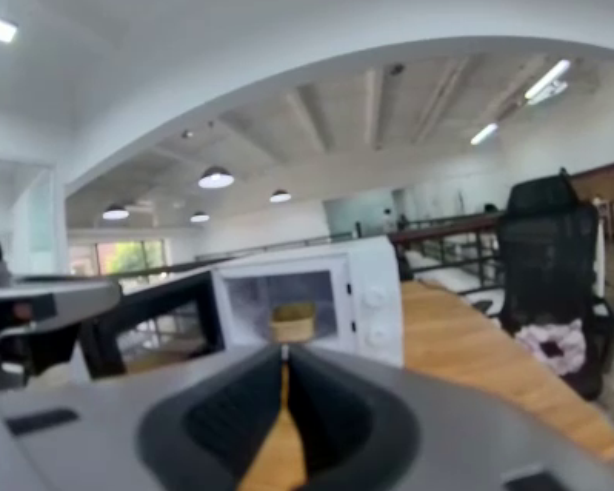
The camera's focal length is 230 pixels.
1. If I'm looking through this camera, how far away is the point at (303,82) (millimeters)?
1406 mm, roughly.
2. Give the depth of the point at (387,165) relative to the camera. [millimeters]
I'd estimate 5039 mm.
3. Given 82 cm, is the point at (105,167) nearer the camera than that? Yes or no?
No.
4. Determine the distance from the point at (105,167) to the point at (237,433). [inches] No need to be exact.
Roughly 114 in.
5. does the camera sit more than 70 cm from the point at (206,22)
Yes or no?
Yes.
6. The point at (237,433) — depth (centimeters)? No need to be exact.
It's roughly 7 cm from the lens.
